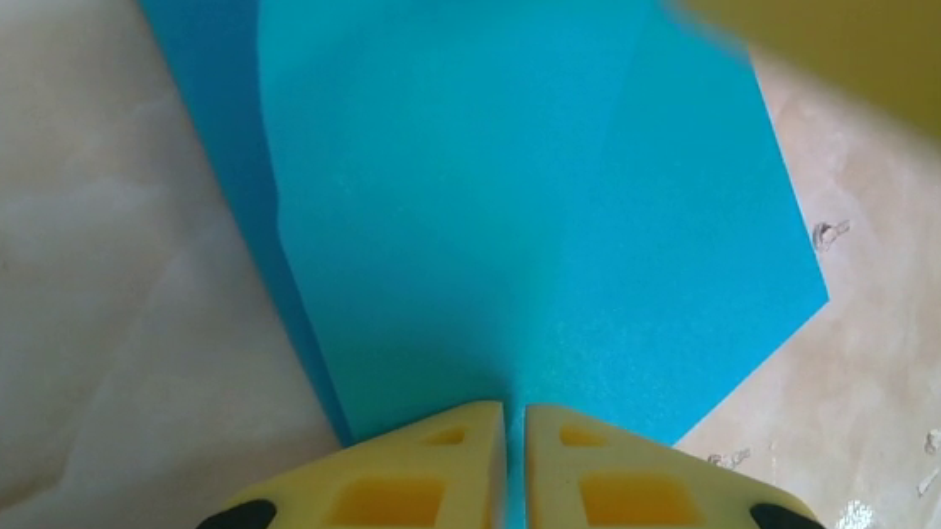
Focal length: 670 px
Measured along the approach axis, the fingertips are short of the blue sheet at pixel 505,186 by 0.7 in.
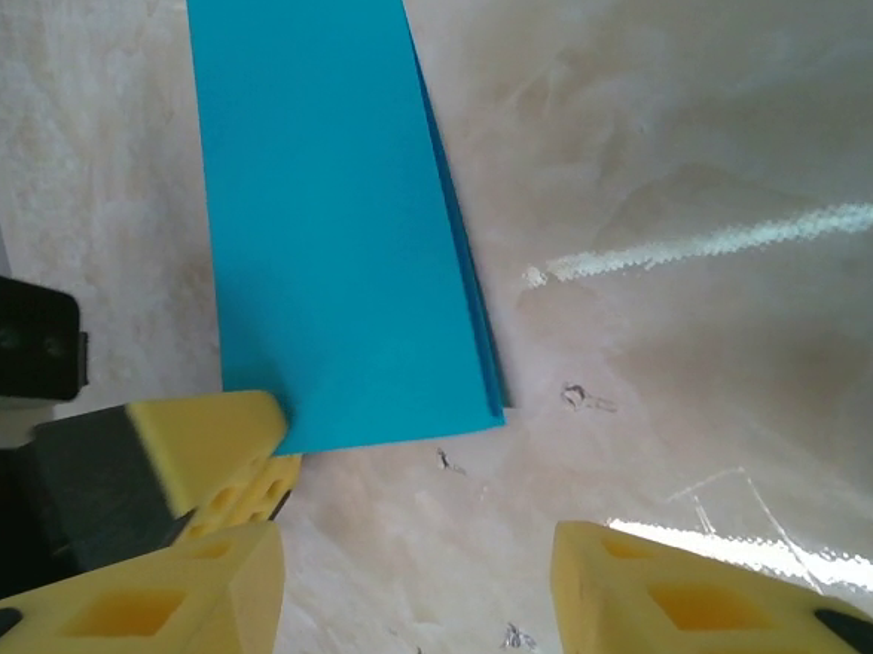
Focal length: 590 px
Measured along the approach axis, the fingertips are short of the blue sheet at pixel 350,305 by 3.7 in.
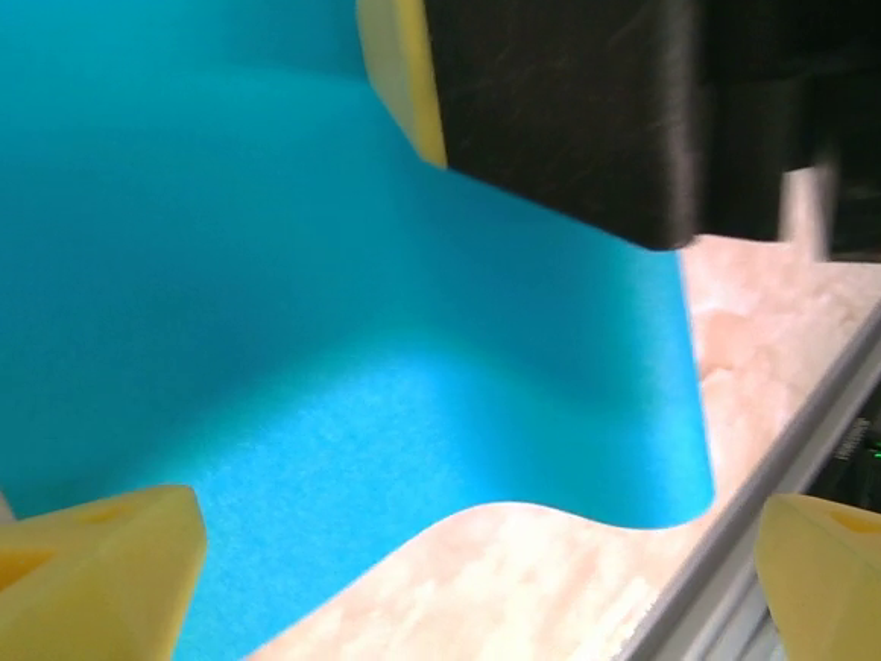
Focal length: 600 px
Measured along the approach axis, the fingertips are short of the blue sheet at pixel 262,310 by 1.4 in.
